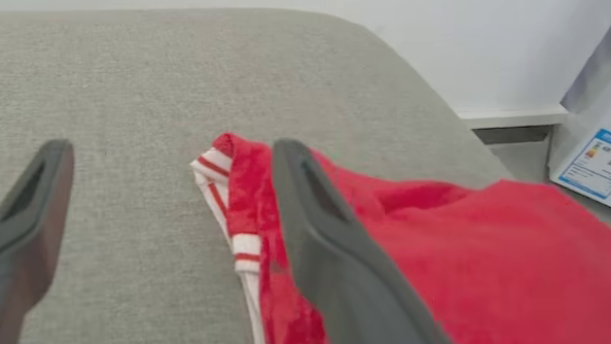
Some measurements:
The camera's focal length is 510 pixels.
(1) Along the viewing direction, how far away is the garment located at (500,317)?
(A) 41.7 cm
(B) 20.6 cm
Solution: B
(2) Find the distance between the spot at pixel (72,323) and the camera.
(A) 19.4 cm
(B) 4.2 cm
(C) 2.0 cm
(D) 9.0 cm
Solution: A
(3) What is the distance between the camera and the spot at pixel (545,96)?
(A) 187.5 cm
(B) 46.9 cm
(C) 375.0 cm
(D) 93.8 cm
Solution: D
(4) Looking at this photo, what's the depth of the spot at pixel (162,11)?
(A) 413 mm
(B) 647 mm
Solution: A
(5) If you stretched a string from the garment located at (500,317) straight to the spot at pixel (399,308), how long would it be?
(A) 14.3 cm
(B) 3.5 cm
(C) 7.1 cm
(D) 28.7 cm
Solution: A
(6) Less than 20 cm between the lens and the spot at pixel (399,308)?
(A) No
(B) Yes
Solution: B
